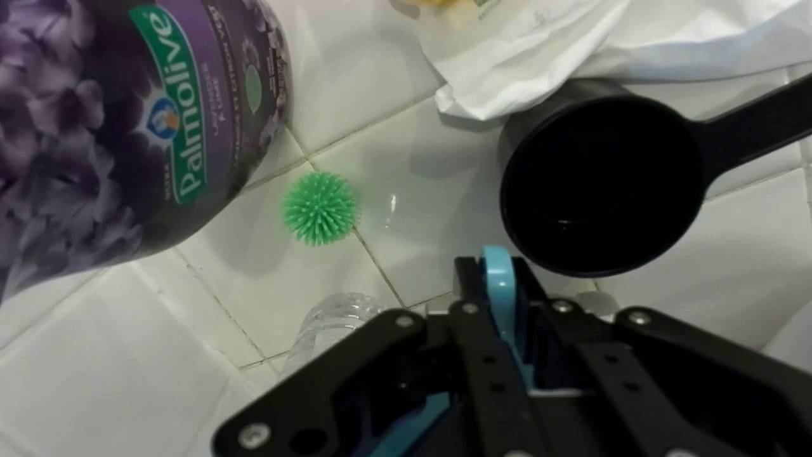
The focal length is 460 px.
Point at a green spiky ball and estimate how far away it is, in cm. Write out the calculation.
Location: (321, 209)
Edges: (295, 181), (345, 235)
Size in the image = √((345 − 295)² + (235 − 181)²) = 74 px
True size ≈ 3.8 cm
Depth = focal length × true size ÷ size in the image = 460 × 3.8 ÷ 74 = 23.6 cm
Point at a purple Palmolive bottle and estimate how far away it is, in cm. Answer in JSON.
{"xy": [190, 114], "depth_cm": 15.0}
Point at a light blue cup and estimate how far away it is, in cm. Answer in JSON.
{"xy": [501, 296], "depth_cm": 15.1}
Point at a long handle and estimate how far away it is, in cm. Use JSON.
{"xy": [758, 127], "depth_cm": 16.5}
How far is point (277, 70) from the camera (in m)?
0.216
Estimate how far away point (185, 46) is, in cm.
14.7
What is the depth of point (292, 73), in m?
0.234
